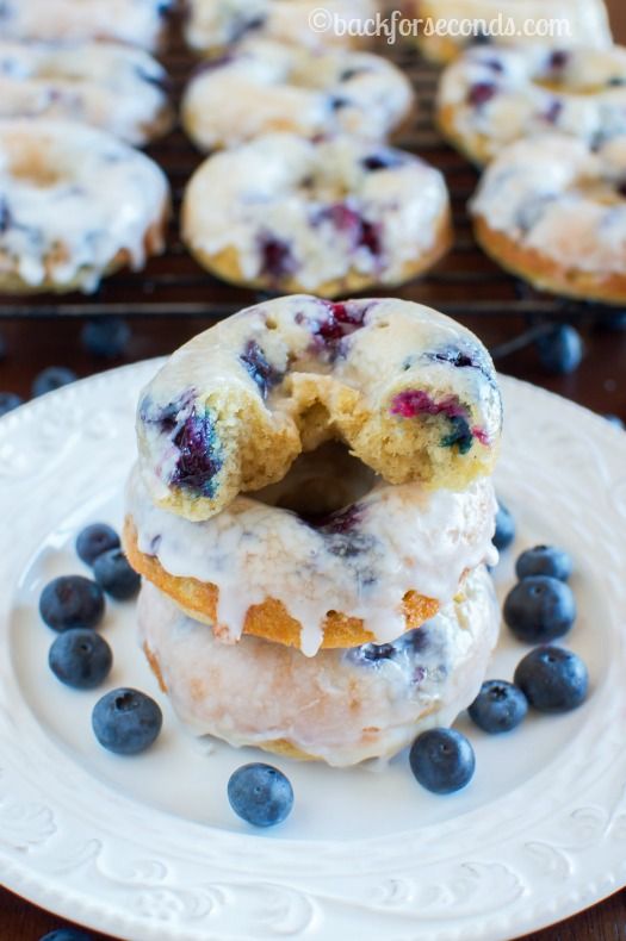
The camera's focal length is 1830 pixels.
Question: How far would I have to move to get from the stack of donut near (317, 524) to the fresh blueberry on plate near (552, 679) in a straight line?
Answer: 6.6 centimetres

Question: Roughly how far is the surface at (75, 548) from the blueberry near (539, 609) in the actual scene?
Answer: 11.4 centimetres

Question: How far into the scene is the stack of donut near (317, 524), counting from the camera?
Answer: 37.8 centimetres

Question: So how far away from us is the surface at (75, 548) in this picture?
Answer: 44.7 centimetres

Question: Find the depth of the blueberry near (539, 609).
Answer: 42.1 centimetres

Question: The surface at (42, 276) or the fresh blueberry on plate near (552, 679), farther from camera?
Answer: the surface at (42, 276)

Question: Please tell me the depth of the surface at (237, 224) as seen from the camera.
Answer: 56.2 centimetres

